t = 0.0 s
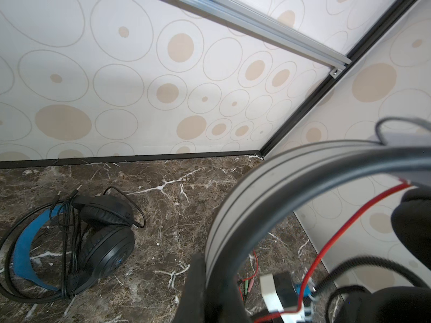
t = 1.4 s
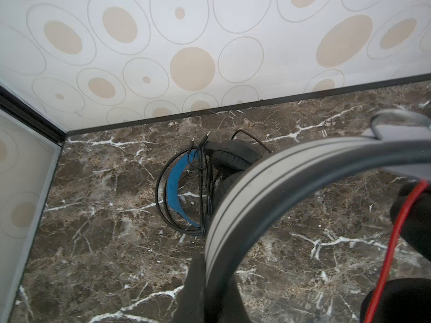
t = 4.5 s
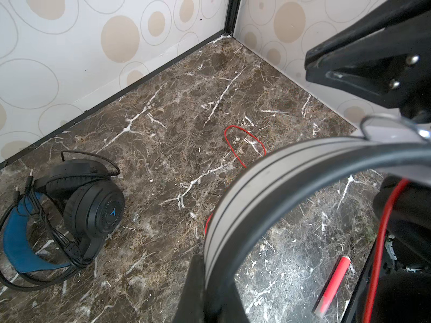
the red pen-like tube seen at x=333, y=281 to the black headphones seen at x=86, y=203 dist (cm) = 48.6
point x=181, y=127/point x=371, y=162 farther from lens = point x=181, y=127
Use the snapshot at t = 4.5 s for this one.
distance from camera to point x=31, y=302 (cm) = 29.9
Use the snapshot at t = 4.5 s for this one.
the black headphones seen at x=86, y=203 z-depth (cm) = 28.4
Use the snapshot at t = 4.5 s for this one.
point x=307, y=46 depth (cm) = 58.8
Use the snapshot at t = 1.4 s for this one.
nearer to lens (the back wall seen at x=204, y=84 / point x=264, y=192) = point x=264, y=192
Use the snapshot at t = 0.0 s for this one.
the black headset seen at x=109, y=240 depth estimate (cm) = 32.8
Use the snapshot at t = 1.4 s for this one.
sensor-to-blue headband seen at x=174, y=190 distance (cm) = 36.3
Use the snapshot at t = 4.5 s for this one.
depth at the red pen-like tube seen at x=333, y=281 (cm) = 37.7
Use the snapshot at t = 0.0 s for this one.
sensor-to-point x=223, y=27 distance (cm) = 38.4
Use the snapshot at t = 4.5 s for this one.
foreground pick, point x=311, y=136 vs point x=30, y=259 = point x=30, y=259
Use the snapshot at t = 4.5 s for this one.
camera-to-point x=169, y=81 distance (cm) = 54.1
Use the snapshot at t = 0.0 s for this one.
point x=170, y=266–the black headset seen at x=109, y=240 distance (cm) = 16.8
